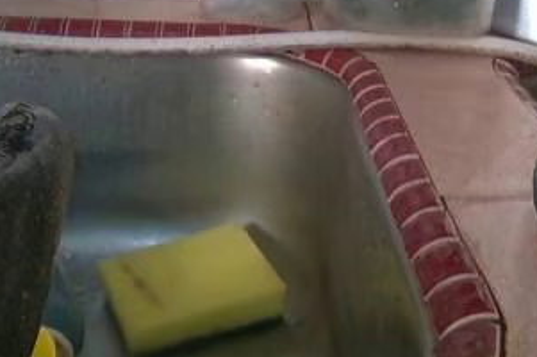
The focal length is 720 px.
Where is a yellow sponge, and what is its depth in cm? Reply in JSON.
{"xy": [195, 286], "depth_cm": 41.1}
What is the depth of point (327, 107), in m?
0.39
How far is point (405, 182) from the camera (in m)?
0.27
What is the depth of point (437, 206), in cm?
24.6
